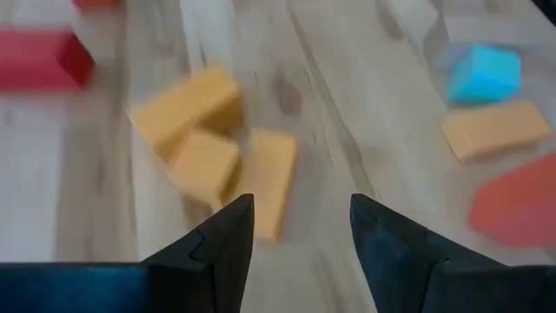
the blocks near (218,156) along-axis offset from the gripper tips - 1.6 inches
left-right and up-down from the gripper axis to the blocks near (218,156) - 1.7 inches to the left / 0.2 inches up
